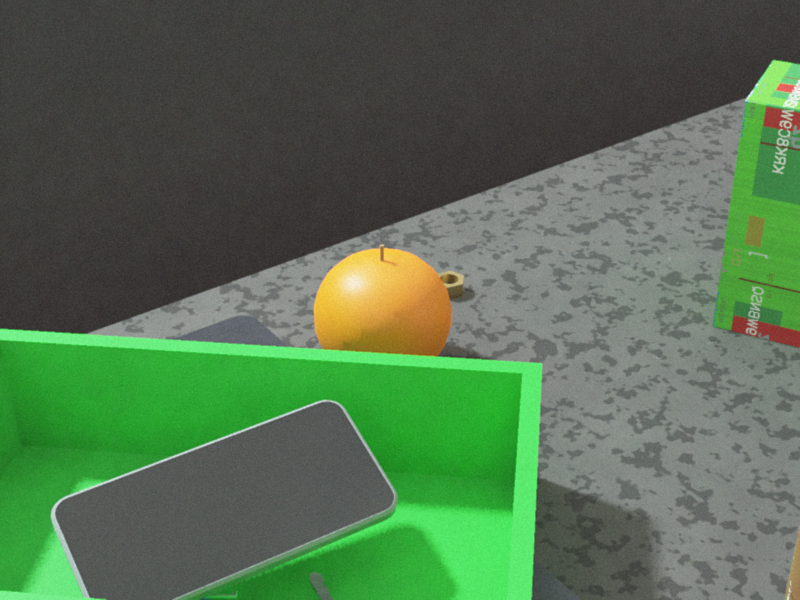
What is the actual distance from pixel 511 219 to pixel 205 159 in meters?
0.334

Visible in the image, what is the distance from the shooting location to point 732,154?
3.473 feet

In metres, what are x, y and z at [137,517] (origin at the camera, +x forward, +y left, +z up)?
(0.610, 0.124, -0.102)

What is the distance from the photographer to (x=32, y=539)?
66.9cm

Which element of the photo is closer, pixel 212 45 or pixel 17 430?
pixel 17 430

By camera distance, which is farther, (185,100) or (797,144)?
(185,100)

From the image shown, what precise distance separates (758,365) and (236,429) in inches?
12.89

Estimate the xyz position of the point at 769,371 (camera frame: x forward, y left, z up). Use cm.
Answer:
(79.9, -22.8, -4.4)

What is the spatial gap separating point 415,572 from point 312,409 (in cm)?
9.7

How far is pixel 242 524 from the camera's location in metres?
0.613

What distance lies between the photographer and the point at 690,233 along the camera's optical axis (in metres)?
0.947

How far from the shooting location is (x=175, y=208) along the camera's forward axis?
3.843ft

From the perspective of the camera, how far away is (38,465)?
0.720 meters

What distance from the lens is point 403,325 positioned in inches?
29.34

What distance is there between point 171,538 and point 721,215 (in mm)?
533

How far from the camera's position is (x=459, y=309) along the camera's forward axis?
2.825ft

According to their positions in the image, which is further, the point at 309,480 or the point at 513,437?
the point at 513,437

